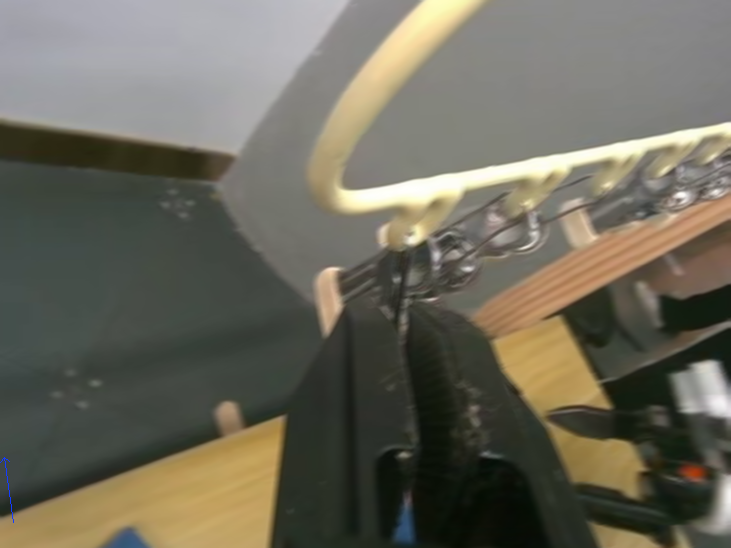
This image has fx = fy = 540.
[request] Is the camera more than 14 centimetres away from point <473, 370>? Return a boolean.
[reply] false
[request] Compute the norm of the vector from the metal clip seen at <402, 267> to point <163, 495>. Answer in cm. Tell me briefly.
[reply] Roughly 21.1 centimetres.
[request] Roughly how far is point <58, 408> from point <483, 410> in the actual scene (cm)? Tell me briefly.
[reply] 85.0 centimetres or so.
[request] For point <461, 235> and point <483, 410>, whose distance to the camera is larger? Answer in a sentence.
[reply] It would be point <461, 235>.
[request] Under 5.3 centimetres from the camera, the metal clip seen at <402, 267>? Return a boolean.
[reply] false
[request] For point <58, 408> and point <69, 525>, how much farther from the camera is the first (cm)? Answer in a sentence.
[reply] It's 53.3 centimetres farther away.
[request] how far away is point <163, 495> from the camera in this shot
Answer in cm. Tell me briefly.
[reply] Approximately 25.0 centimetres.
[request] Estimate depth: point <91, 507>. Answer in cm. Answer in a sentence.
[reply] It's 23.5 centimetres away.
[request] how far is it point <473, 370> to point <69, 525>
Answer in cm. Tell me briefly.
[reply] About 23.1 centimetres apart.
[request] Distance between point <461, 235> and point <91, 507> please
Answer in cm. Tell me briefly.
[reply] Straight line: 22.0 centimetres.
